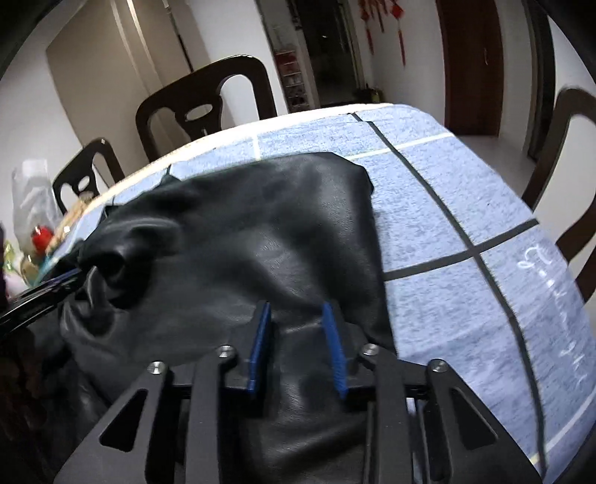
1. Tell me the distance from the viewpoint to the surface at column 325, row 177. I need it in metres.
Roughly 0.158 metres.
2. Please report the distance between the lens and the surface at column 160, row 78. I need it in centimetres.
It's 63.4 centimetres away.
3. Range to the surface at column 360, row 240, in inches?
5.0 inches, roughly.
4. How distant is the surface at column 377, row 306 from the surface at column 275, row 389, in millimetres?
~66 millimetres
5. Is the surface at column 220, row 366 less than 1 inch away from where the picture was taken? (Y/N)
N
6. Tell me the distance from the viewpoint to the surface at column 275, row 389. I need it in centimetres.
It's 9.2 centimetres away.
